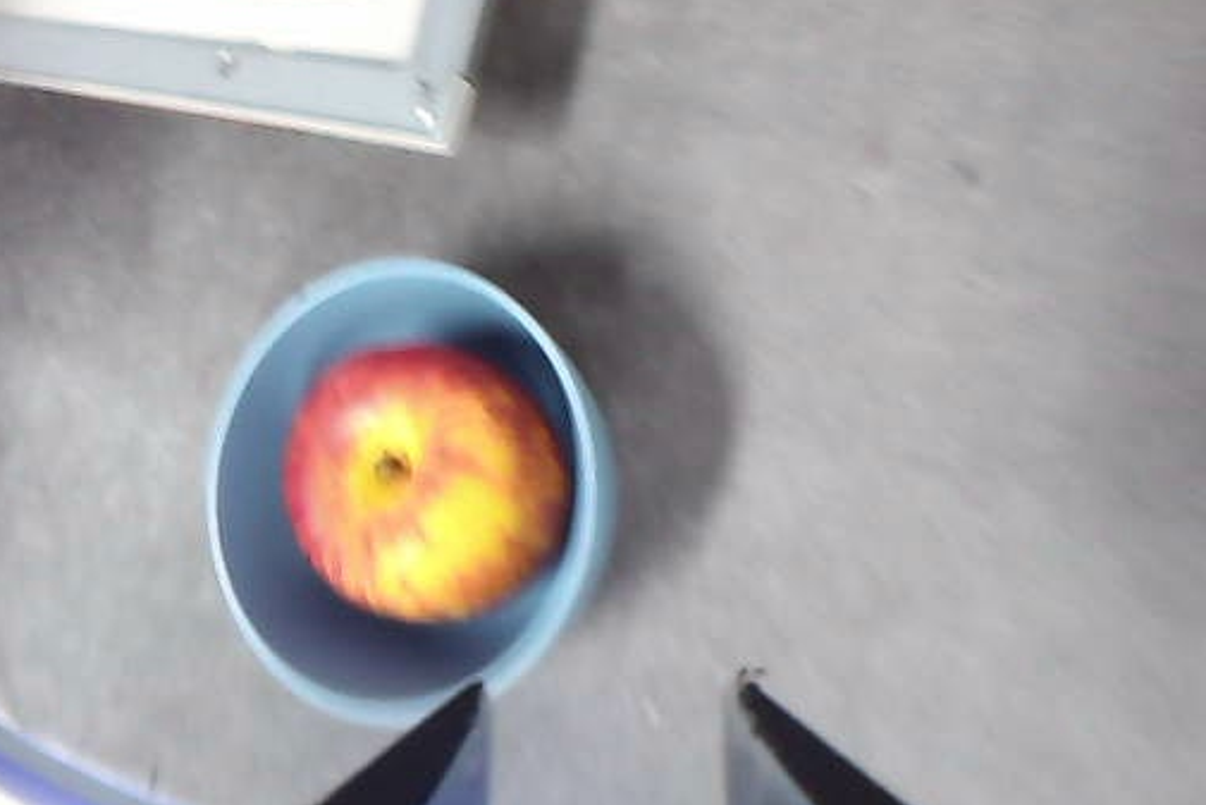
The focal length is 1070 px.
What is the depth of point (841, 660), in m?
0.294
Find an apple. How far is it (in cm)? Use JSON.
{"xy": [423, 466], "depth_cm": 27.5}
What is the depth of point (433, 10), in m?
0.305
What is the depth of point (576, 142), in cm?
33.4
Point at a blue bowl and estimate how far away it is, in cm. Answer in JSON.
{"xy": [366, 670], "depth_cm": 30.5}
